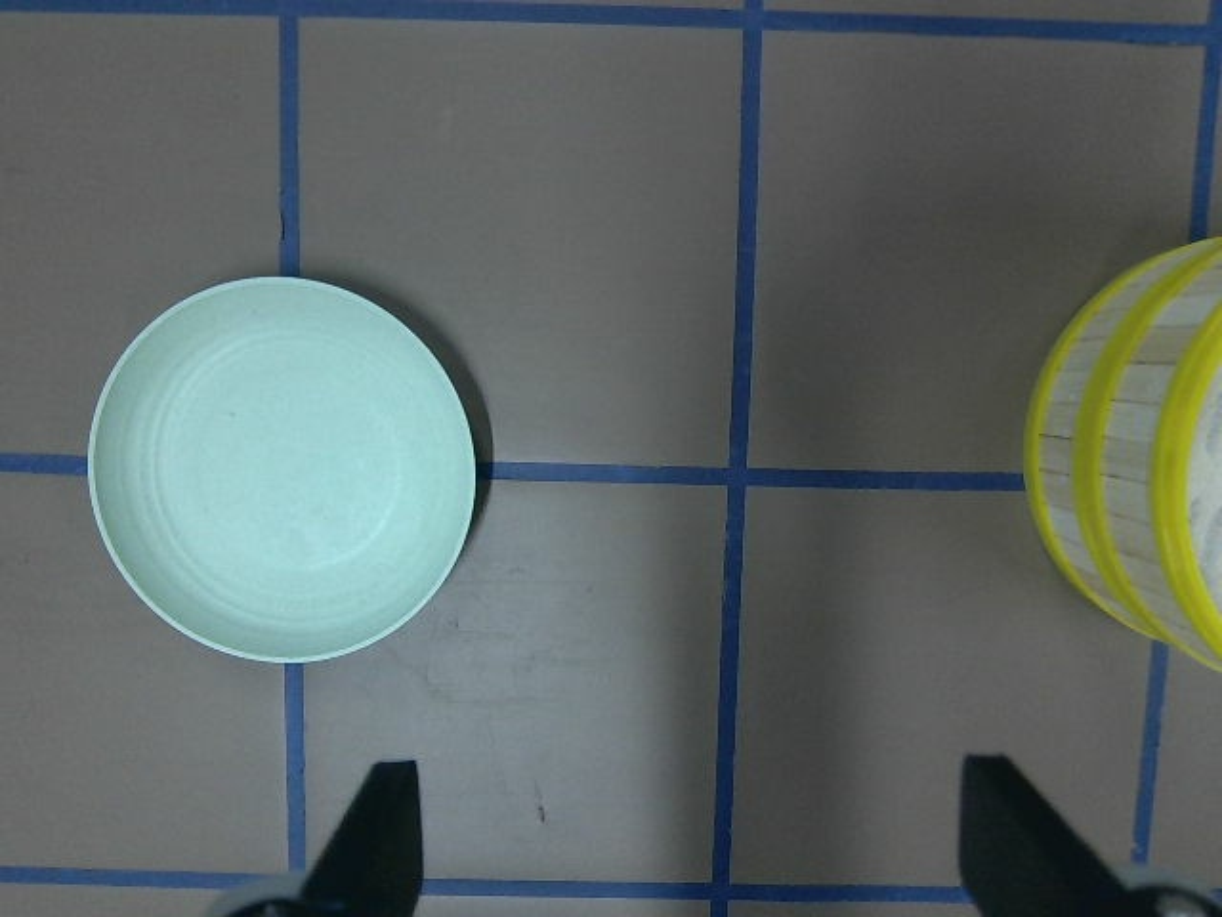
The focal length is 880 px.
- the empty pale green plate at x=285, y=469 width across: 20.2 cm.
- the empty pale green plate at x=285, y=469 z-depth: 48.2 cm.
